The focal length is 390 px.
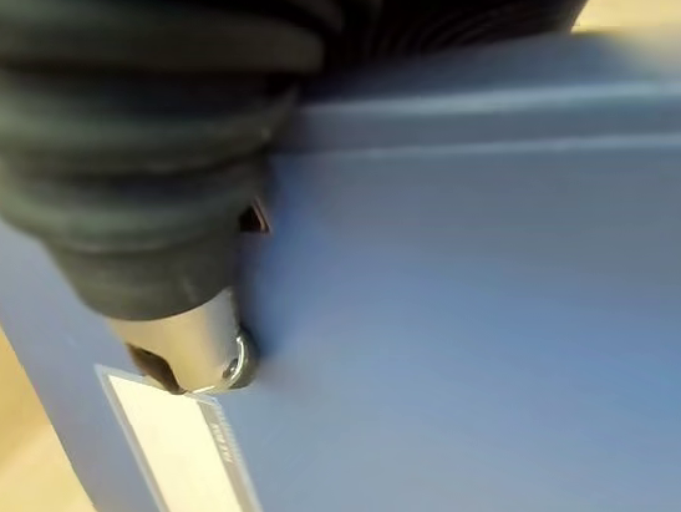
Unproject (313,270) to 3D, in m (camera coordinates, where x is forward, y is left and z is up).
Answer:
(0.094, 0.007, -0.003)

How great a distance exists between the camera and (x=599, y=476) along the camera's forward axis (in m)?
0.088

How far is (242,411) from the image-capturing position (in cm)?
12.1

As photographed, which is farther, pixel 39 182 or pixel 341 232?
pixel 341 232

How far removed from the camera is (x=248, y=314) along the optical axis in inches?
4.16

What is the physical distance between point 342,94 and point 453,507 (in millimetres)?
107

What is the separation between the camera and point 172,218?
0.072m

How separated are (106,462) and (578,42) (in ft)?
0.719

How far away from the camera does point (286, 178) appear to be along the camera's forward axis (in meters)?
0.087

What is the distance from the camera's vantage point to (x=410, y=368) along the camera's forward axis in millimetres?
95

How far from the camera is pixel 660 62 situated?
6.5 cm

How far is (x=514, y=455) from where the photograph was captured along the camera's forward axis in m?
0.094

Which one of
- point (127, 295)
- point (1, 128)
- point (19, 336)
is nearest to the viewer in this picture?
point (1, 128)

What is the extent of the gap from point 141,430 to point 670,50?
0.586 feet

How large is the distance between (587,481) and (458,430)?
2.8 centimetres

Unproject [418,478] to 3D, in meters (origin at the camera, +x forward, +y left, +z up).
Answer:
(0.107, -0.021, -0.060)

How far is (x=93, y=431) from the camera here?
0.525ft

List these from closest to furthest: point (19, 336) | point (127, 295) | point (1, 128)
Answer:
point (1, 128)
point (127, 295)
point (19, 336)

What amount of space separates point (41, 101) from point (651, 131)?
92mm

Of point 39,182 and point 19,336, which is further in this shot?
point 19,336

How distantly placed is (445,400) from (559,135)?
6.2cm

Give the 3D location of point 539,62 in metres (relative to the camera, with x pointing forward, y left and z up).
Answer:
(0.072, -0.035, 0.034)

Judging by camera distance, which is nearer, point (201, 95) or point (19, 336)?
point (201, 95)
